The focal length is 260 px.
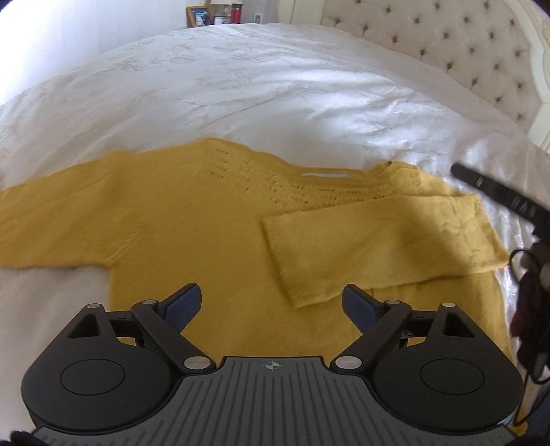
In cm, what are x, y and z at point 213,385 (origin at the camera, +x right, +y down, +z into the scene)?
(-1.4, 3.8, 5.2)

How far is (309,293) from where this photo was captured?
0.198 metres

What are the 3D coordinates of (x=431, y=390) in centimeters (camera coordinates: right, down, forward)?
(3.9, 3.9, 4.4)

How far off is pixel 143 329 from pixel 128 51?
0.731m

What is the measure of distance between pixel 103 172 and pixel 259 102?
263 millimetres

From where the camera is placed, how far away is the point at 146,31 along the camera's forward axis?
1.042m

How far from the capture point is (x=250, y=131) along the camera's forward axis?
0.334 meters

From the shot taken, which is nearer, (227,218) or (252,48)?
(227,218)

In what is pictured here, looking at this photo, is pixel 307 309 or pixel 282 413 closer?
pixel 282 413

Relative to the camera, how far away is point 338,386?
0.052 meters

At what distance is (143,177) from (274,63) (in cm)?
45.3

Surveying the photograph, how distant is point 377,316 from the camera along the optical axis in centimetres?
9.6

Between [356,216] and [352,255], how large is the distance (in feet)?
0.169

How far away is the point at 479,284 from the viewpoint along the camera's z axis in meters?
0.223

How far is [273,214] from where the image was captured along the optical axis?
0.796ft

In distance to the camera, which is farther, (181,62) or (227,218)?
(181,62)

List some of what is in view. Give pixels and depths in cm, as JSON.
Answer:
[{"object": "white bedspread", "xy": [241, 86], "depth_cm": 40.8}, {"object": "mustard-yellow knit sweater", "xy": [193, 220], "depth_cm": 22.1}, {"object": "neckline", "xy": [327, 176], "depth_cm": 29.6}]

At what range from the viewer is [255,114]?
0.359 meters
